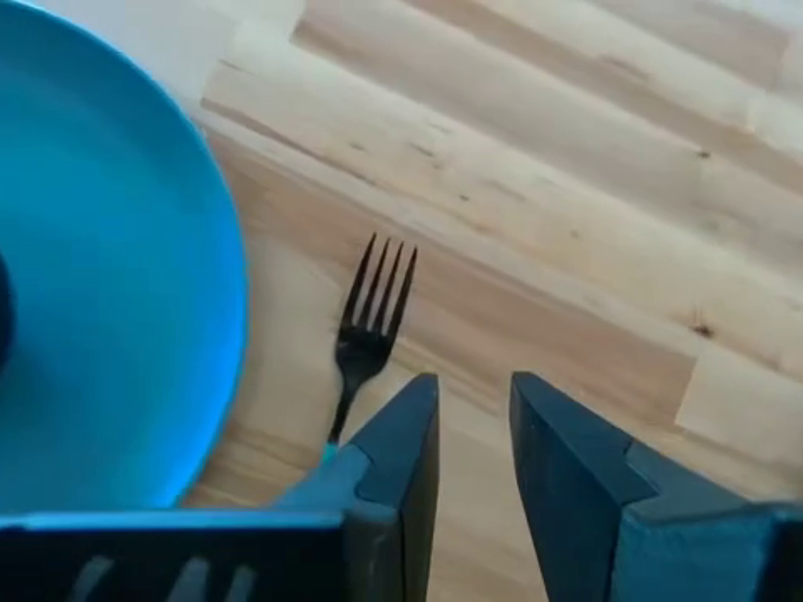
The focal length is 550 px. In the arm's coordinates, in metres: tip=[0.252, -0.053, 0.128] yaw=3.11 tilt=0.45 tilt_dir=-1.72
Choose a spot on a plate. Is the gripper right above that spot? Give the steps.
Plate: pixel (35, 126)
Going straight down, the gripper lands at: (433, 369)
Offset right in the image ≈ -0.184 m
Offset up in the image ≈ 0.110 m
Image right, in the arm's axes = (cos(yaw), sin(yaw)) = (cos(3.11), sin(3.11)) = (-1.000, 0.032)
Image up, in the arm's axes = (-sin(yaw), cos(yaw)) = (-0.032, -1.000)
Move = offset right × image right + offset up × image up = -0.184 × (-1.000, 0.032) + 0.110 × (-0.032, -1.000) = (0.180, -0.116) m
Goal = tip + move = (0.252, -0.053) + (0.180, -0.116) = (0.432, -0.169) m
Length of the move = √(0.180² + (-0.116)²) = 0.214 m
Lined up (within 0.02 m)? 0.214 ≥ 0.02, so no
